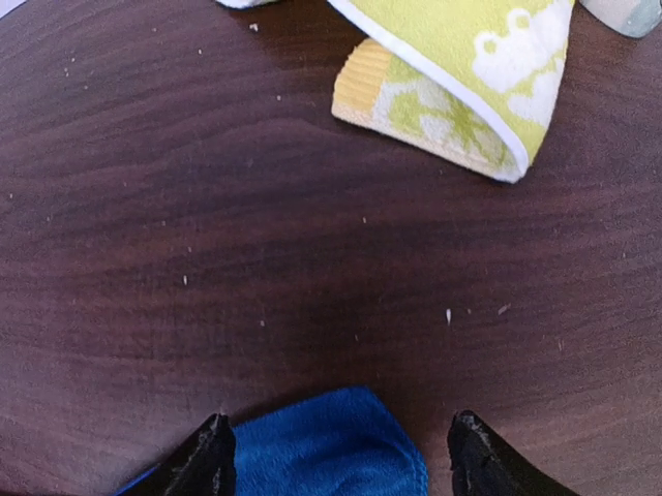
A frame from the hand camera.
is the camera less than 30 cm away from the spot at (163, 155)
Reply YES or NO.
YES.
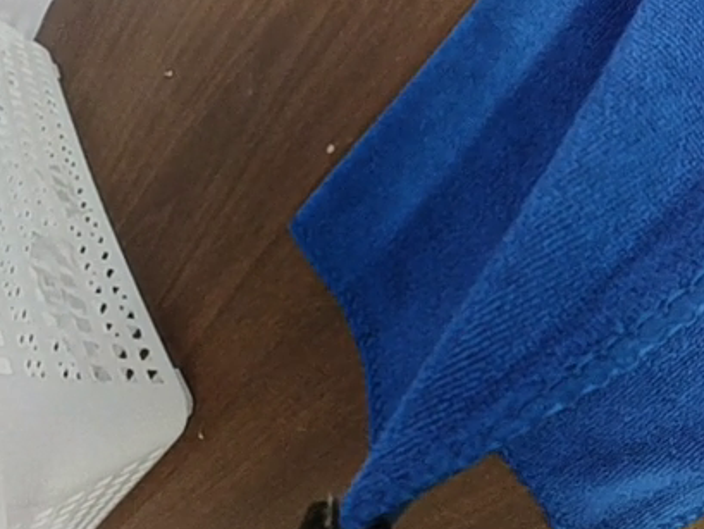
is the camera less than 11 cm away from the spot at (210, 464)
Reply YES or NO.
NO.
